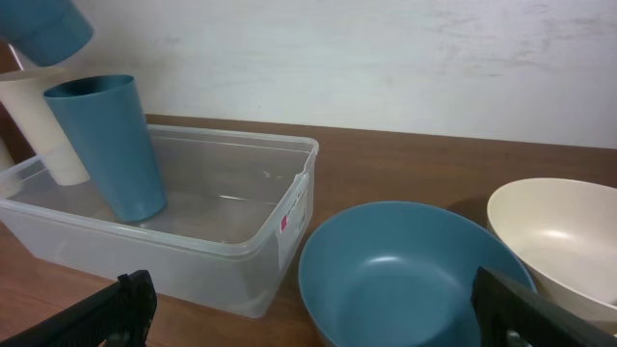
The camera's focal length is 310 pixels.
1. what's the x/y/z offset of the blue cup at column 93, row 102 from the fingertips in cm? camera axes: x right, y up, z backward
[-21.4, 10.5, -21.8]
